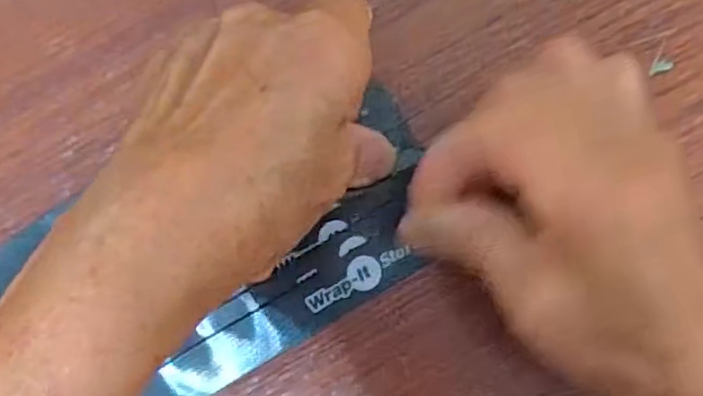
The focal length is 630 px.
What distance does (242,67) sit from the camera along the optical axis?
0.569ft

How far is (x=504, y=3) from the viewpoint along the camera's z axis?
25.6 centimetres

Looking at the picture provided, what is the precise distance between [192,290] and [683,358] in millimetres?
137

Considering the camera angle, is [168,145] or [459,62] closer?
[168,145]

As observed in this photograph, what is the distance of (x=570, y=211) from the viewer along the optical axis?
0.584 ft

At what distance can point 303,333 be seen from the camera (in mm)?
236

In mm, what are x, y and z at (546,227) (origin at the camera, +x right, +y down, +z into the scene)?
(54, 9, 184)

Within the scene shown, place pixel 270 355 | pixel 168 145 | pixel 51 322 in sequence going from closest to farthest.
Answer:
1. pixel 51 322
2. pixel 168 145
3. pixel 270 355

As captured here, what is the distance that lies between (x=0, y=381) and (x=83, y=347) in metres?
0.02

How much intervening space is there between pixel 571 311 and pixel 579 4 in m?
0.13

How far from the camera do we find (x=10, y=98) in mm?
240

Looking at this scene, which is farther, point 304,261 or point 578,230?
point 304,261

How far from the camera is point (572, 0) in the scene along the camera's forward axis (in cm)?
25.9

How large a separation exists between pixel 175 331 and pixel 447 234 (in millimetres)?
102

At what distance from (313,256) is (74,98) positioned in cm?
11.1

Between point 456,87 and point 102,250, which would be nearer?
point 102,250

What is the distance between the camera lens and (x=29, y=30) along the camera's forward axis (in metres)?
0.24

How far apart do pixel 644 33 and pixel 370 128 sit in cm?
11.1

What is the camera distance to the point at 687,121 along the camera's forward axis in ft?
0.84

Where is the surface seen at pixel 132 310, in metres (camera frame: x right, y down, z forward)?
(-0.051, 0.026, 0.141)

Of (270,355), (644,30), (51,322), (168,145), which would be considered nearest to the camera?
(51,322)

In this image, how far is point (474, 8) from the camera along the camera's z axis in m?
0.26

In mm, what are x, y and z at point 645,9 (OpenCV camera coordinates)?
(109, -69, 261)
